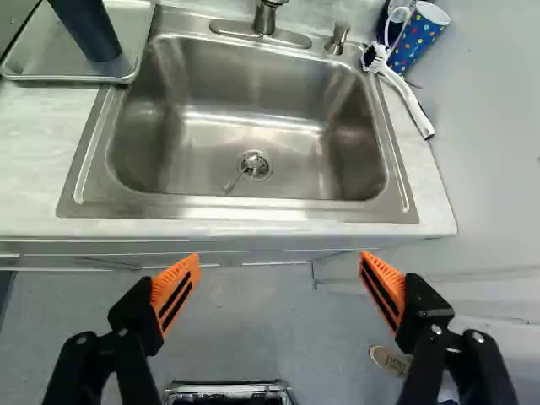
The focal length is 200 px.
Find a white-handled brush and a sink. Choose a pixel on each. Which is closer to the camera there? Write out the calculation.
White-handled brush: at (408, 102), depth ~ 50.5 cm
Sink: at (253, 109), depth ~ 63.9 cm
Compare the depths: 50.5 < 63.9
Closer to the camera: white-handled brush
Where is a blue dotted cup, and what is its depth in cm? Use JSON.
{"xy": [419, 35], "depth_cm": 45.0}
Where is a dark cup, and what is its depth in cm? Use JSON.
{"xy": [87, 29], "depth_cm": 33.2}
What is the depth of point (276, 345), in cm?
105.2
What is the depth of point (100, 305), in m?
0.929
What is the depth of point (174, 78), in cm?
52.7
